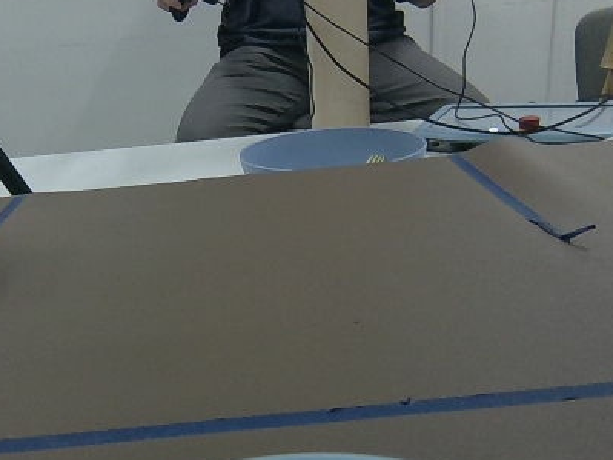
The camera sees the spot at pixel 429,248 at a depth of 46.1 cm.
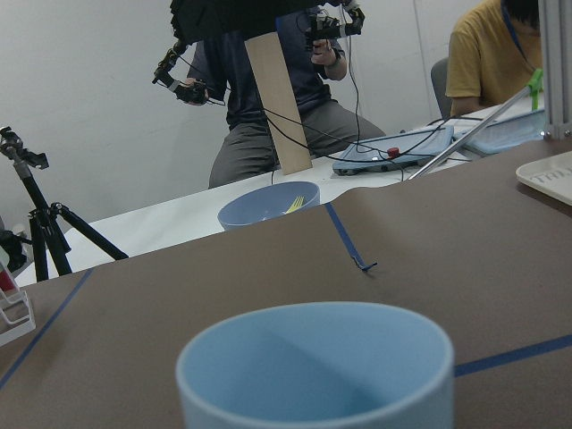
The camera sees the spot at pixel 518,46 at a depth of 143.7 cm.
